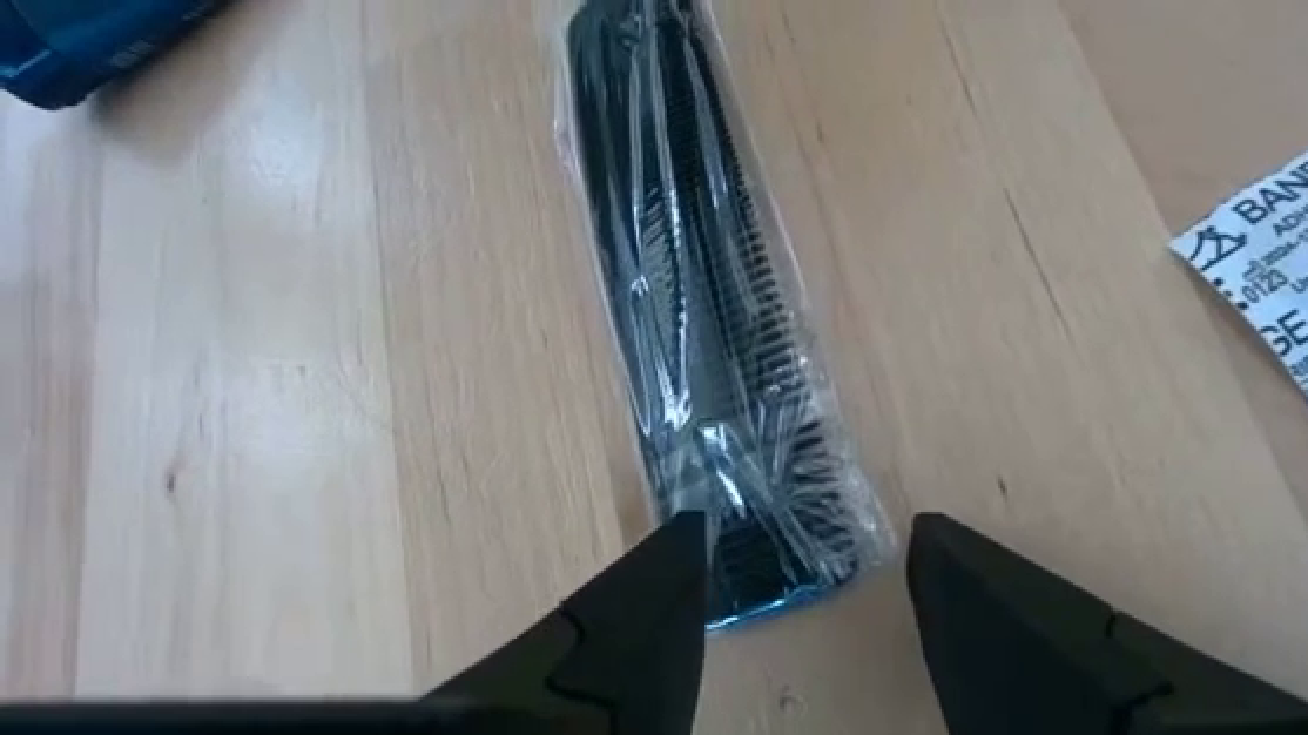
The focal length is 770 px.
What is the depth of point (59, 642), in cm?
17.0
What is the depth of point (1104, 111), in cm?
11.4
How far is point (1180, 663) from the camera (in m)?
0.066
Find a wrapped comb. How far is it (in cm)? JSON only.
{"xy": [703, 329], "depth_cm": 12.8}
